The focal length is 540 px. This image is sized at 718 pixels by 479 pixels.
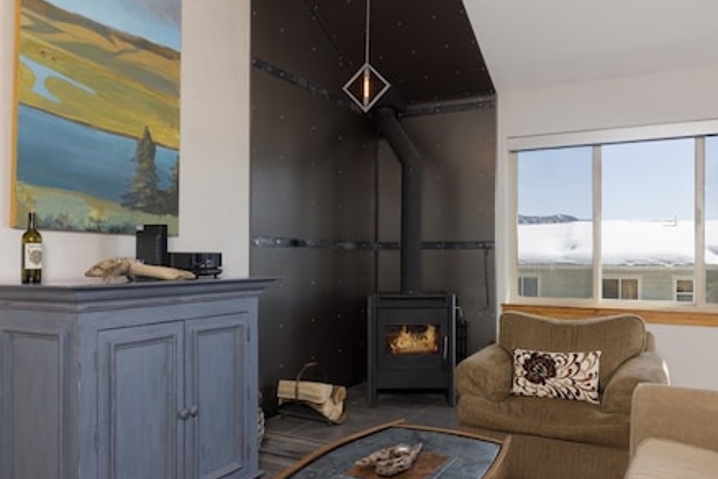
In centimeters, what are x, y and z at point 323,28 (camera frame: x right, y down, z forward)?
(-29, -177, 466)

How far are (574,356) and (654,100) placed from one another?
2.52 meters

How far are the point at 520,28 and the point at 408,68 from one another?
105 centimetres

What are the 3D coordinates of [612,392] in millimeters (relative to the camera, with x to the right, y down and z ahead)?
(1208, 731, 2489)

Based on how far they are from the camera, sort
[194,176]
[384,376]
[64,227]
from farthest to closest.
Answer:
1. [384,376]
2. [194,176]
3. [64,227]

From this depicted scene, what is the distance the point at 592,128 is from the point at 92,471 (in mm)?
4228

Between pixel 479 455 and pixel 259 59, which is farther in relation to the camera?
pixel 259 59

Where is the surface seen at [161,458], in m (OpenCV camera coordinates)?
(-0.84, 0.94, 2.37)

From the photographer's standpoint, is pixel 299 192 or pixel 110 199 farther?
pixel 299 192

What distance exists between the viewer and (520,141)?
4.79 meters

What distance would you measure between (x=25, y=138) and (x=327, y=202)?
8.27 ft

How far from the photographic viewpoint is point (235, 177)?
3755mm

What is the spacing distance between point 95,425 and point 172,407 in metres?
0.37

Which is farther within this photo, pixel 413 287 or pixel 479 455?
pixel 413 287

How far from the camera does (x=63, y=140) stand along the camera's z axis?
2648 millimetres

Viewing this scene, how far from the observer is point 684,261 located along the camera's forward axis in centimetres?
422

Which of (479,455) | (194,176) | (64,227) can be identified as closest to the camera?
(479,455)

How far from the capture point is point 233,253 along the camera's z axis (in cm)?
372

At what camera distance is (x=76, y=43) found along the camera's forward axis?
8.92ft

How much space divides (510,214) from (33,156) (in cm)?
373

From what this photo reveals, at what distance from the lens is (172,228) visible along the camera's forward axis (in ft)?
10.6

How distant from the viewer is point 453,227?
16.4 feet

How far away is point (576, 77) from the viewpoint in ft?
14.8
